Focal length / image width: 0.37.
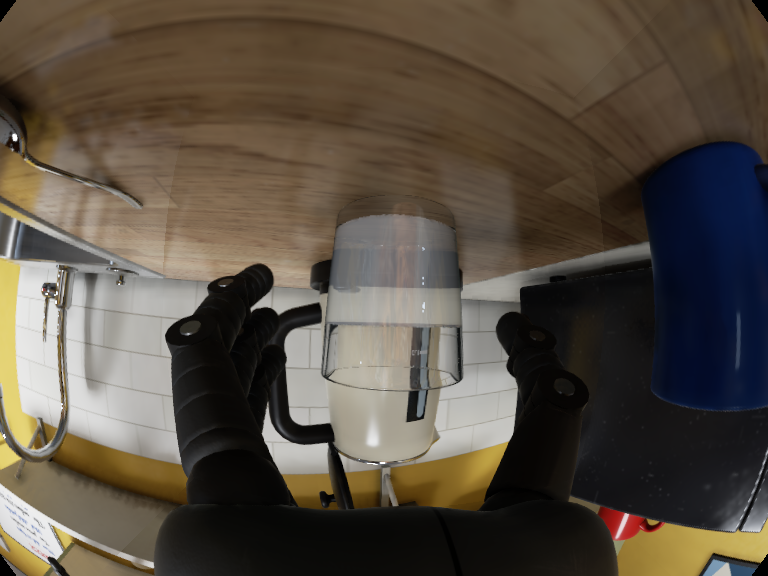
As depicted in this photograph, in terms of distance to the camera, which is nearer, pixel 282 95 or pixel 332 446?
pixel 282 95

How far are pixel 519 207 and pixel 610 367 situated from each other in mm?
213

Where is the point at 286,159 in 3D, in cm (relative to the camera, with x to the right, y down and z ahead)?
(-3.9, -5.2, 10.1)

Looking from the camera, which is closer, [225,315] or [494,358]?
[225,315]

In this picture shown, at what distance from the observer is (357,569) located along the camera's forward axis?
1.9 centimetres

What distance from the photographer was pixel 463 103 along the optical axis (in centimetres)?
6.8

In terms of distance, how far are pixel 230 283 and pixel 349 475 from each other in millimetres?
561

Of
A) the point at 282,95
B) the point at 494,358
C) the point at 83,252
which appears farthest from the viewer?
the point at 494,358

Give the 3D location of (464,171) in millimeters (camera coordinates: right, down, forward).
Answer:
(34, -49, 108)

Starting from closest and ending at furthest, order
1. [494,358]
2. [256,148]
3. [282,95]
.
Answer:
[282,95]
[256,148]
[494,358]

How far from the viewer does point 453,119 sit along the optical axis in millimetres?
76

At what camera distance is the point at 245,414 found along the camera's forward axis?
49 mm

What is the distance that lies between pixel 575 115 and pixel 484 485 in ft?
2.684

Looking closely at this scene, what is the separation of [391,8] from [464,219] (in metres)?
0.133

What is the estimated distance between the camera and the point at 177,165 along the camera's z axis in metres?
0.093

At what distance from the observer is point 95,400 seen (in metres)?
0.334

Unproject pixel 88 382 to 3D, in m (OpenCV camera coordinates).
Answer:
(-0.627, 0.201, 0.333)

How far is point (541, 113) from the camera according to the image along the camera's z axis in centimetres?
6.6

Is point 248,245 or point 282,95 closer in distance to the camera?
point 282,95

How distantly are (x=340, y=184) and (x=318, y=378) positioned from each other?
45.2 centimetres

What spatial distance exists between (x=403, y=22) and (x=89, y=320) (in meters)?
0.705

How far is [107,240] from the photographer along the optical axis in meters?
0.183

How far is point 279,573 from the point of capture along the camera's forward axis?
0.018m
